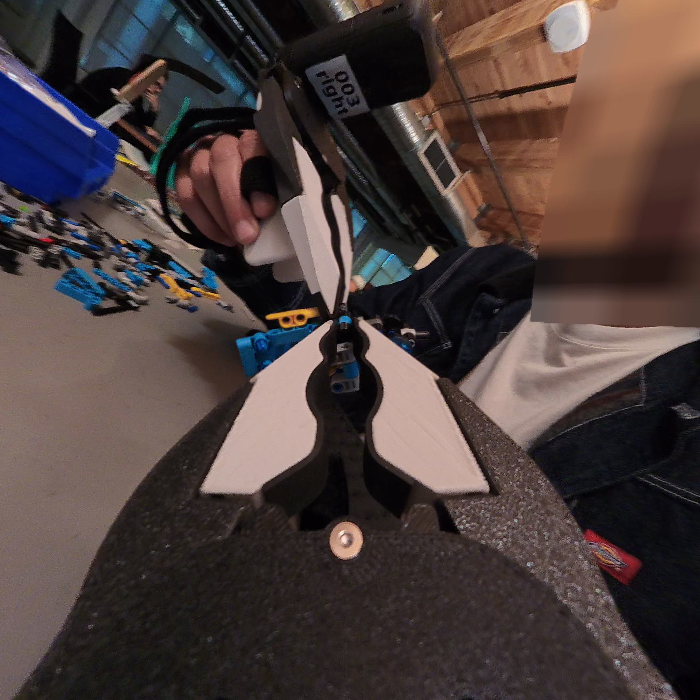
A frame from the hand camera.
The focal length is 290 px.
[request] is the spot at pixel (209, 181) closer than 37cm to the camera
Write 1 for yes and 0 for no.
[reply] 1
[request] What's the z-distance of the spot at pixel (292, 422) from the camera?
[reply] 8cm
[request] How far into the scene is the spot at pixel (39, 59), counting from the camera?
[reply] 403cm
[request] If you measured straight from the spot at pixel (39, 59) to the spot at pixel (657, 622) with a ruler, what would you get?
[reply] 723cm
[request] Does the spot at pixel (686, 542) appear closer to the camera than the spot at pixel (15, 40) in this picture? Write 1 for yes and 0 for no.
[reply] 1
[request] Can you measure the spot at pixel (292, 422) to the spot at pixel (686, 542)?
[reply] 32cm
